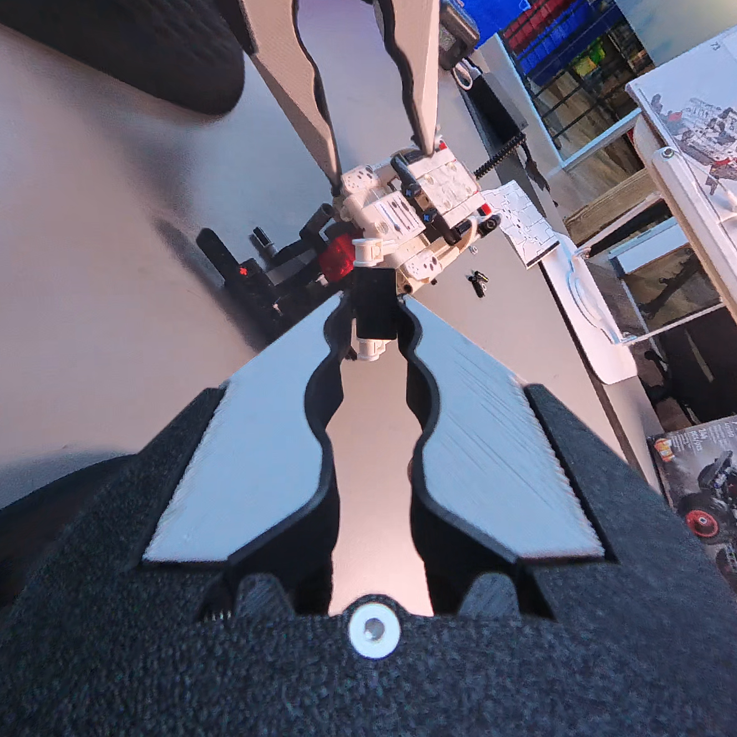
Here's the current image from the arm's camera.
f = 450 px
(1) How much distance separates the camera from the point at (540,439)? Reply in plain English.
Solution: Somewhere near 83 mm.
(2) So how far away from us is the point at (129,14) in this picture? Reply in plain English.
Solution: 229 mm or so.
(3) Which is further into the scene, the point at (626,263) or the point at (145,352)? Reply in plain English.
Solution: The point at (626,263) is farther.
